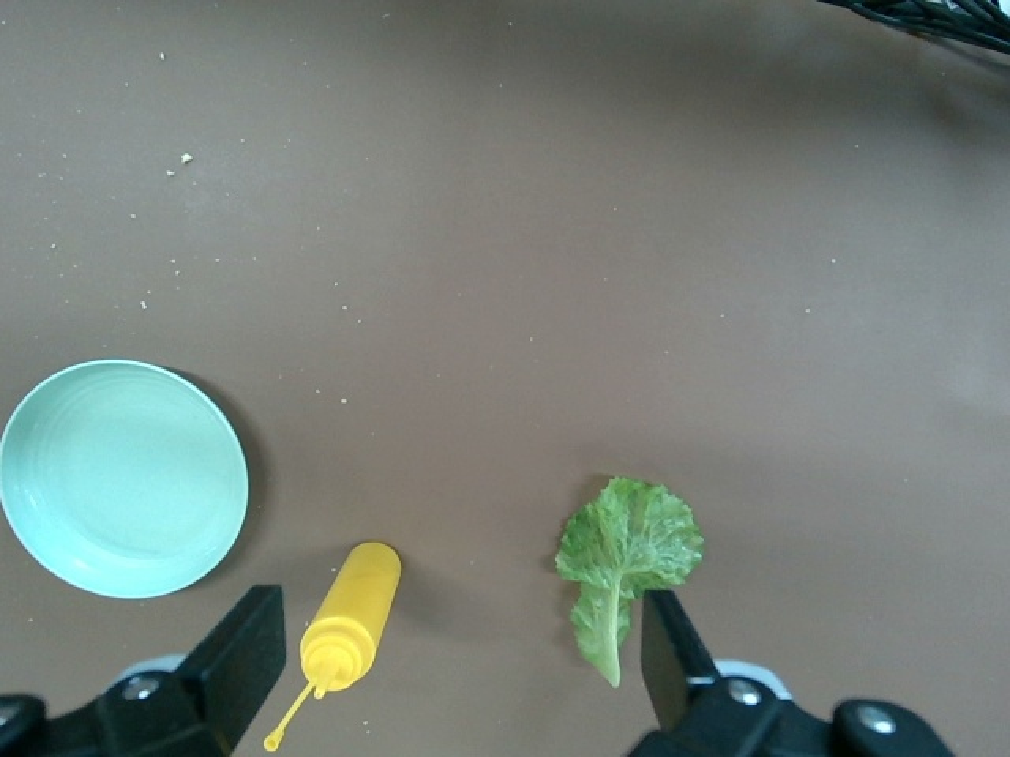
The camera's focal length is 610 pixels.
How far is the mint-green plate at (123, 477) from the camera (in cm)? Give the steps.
Actual size ≈ 19.8 cm
Opposite edges: (123, 360), (123, 596)
Apparent size = 596 − 360 = 236 px
Depth = focal length × actual size ÷ apparent size = 610 × 19.8 ÷ 236 = 51.2 cm
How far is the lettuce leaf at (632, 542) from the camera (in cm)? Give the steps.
Actual size ≈ 14.3 cm
Opposite edges: (575, 630), (667, 491)
Apparent size = √((667 − 575)² + (630 − 491)²) = 167 px
Depth = focal length × actual size ÷ apparent size = 610 × 14.3 ÷ 167 = 52.2 cm
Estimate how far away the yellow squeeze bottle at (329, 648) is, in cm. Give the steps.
Actual size ≈ 4.7 cm
Opposite edges: (303, 639), (371, 664)
Apparent size = √((371 − 303)² + (664 − 639)²) = 72 px
Depth = focal length × actual size ÷ apparent size = 610 × 4.7 ÷ 72 = 39.8 cm
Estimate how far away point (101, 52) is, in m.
0.469
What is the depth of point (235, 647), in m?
0.122
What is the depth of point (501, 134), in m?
0.487
